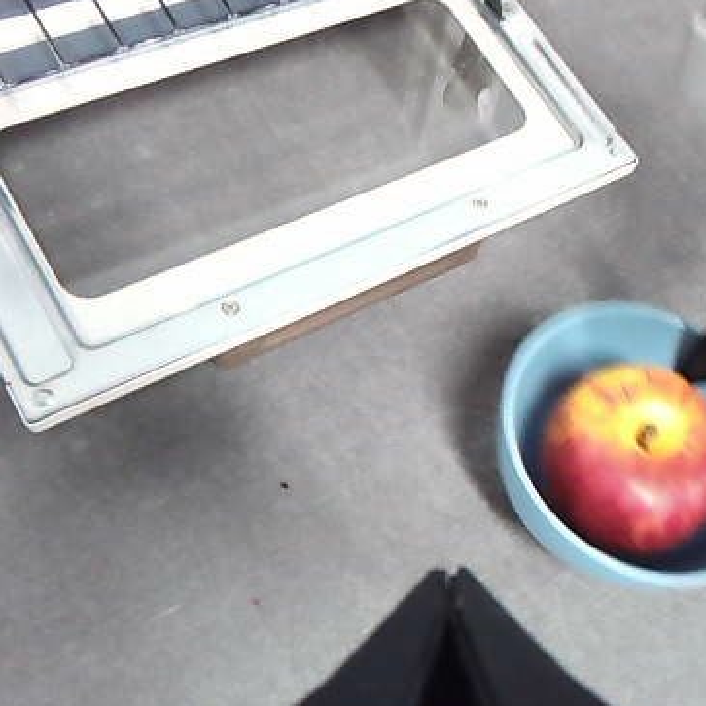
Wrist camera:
quick check: the apple located at [638, 456] left or right of the tool tip
=> right
hand lined up w/ the bowl located at [596, 335] to within 0.03 meters? Return a boolean.
=> false
Tool tip moves 0.4 meters along its heading. Still short of the bowl located at [596, 335] afterwards? Return a boolean.
=> false
I need the approach-axis distance from the fingertips to the apple located at [638, 456]. (in m) Number only.
=> 0.203
